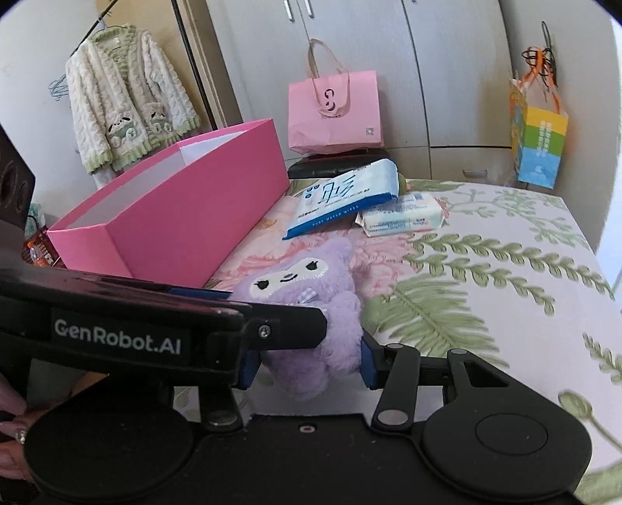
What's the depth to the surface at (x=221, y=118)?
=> The surface at (x=221, y=118) sits about 1179mm away.
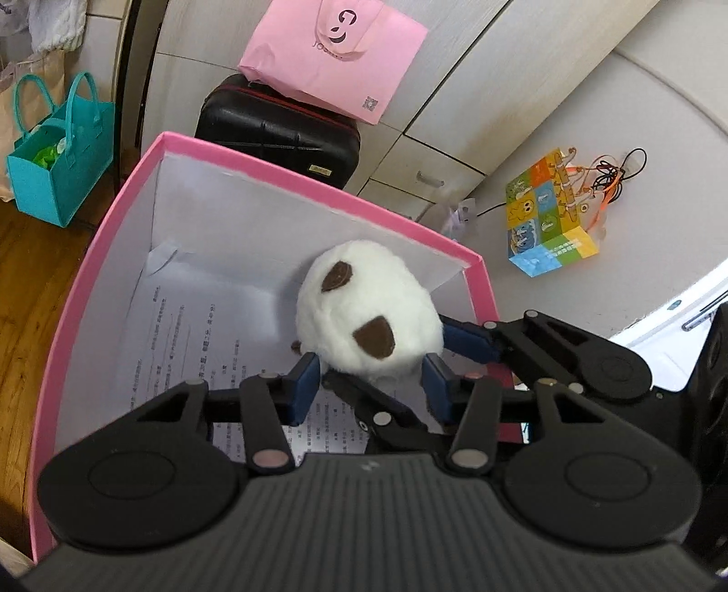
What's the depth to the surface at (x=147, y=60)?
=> The surface at (x=147, y=60) sits about 605mm away.
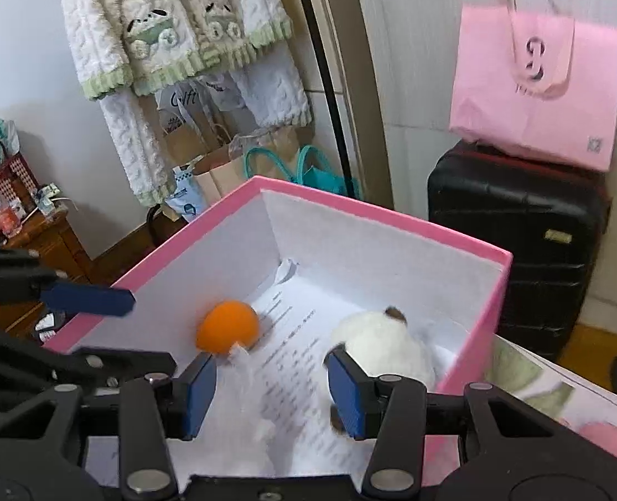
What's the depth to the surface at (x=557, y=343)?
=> The surface at (x=557, y=343) sits about 750mm away.
